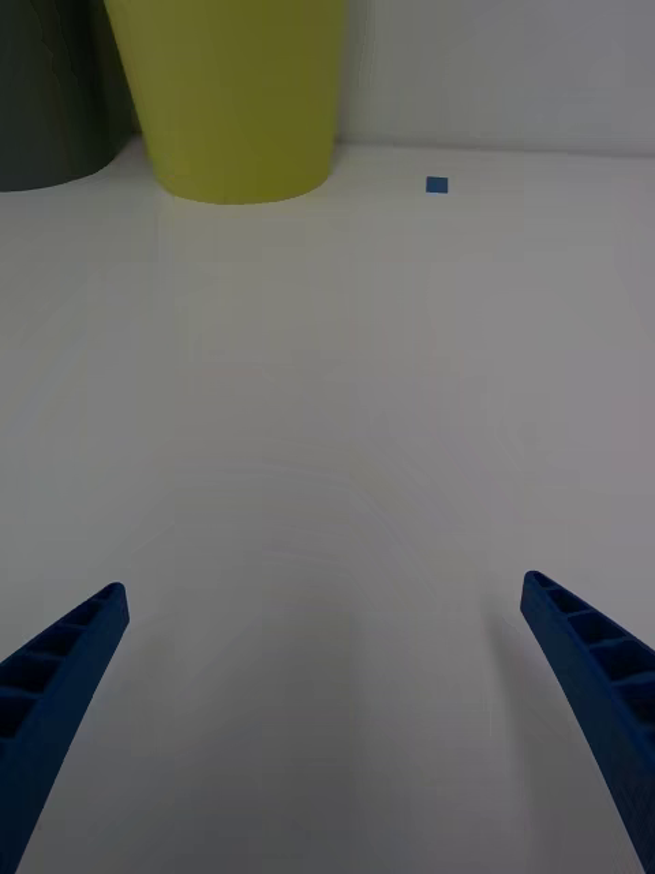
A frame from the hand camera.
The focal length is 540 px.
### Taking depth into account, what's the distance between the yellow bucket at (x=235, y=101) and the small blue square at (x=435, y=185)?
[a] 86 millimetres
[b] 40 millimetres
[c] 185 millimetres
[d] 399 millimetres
[c] 185 millimetres

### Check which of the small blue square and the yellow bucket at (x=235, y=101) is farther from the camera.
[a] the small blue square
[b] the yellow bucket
[a] the small blue square

